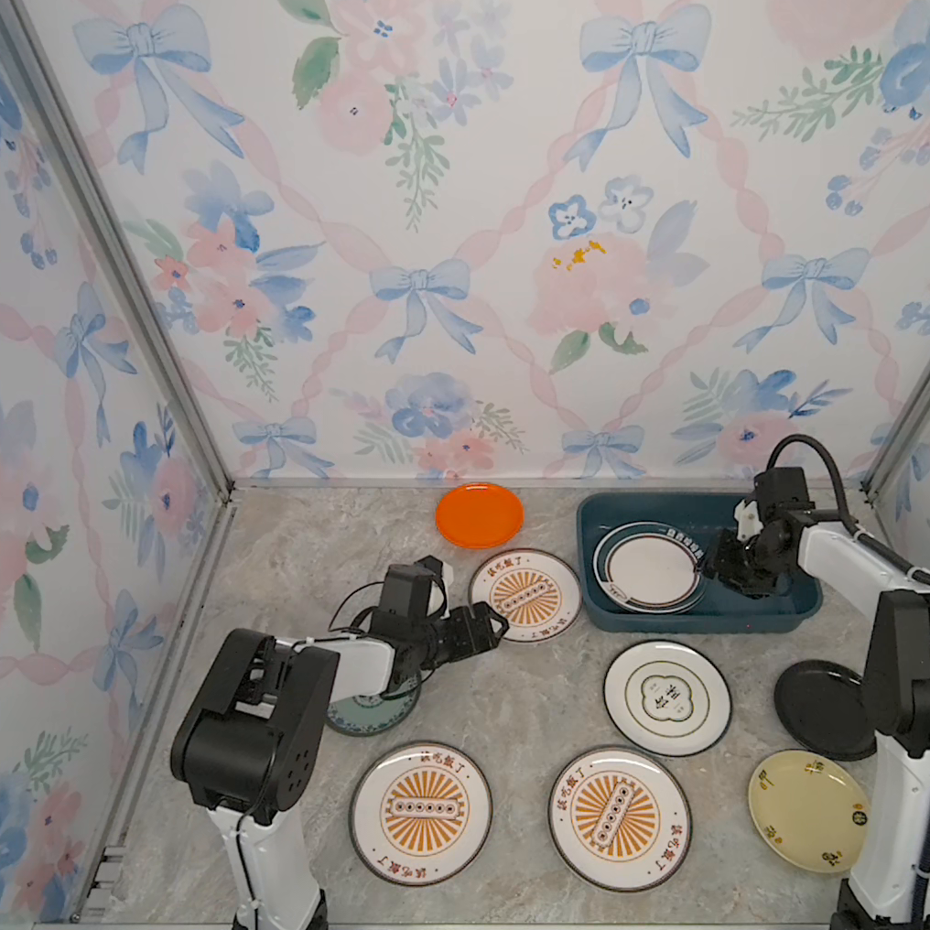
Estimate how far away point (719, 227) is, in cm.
92.1
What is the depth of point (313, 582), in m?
1.091
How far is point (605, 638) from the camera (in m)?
1.028
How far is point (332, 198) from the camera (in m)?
0.894
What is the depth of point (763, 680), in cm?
98.2
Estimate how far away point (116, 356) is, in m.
0.951
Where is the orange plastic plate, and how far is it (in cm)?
(472, 515), 118.3 cm
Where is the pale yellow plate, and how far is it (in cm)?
(810, 811), 86.2 cm
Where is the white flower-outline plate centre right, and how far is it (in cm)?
(663, 697), 96.3 cm
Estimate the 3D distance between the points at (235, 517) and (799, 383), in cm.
98.3
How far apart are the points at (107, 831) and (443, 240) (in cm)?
90.5
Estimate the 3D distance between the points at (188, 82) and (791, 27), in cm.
68.7
